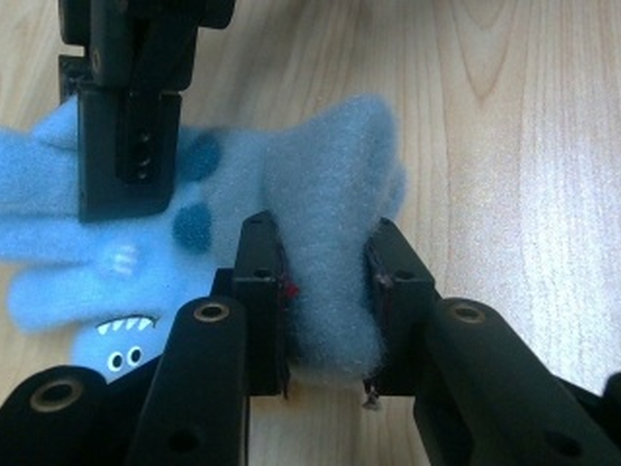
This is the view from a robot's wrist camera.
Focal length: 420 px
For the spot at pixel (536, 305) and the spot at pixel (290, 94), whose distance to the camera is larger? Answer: the spot at pixel (290, 94)
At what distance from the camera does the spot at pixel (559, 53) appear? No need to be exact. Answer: roughly 147 millimetres
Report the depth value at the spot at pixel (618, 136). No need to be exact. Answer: roughly 133 millimetres
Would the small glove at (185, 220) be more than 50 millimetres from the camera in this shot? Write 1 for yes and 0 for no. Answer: 1
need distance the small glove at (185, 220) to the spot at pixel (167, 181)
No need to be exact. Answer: roughly 10 millimetres
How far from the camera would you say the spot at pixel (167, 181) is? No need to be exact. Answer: roughly 98 millimetres
